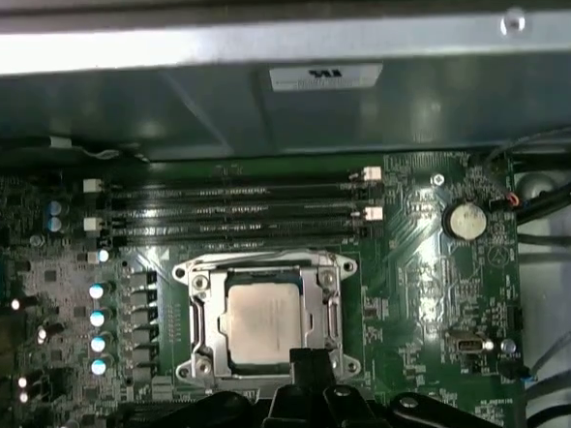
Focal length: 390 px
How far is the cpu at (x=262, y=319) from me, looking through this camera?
20.6 centimetres
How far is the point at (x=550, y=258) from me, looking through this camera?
22.8 centimetres
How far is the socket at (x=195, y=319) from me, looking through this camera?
21.0 centimetres
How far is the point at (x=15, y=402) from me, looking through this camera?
21.4 centimetres
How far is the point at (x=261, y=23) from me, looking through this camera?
6.7 centimetres
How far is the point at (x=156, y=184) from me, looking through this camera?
21.6 centimetres
